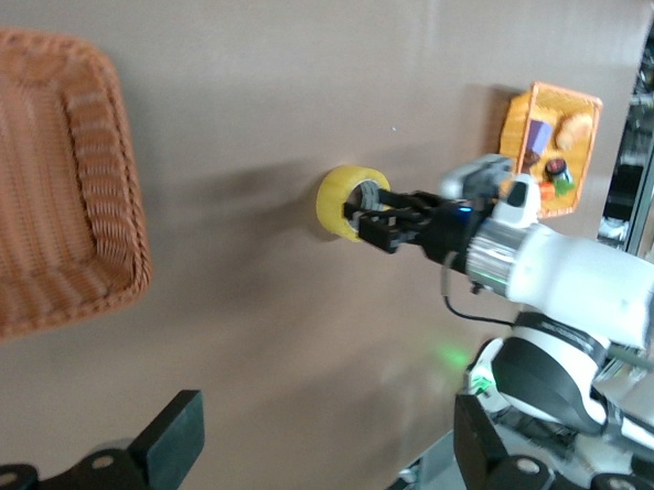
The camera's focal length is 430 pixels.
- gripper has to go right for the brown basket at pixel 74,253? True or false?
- false
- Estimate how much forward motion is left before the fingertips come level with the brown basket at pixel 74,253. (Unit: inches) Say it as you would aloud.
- eleven inches
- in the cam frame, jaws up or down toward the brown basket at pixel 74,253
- up
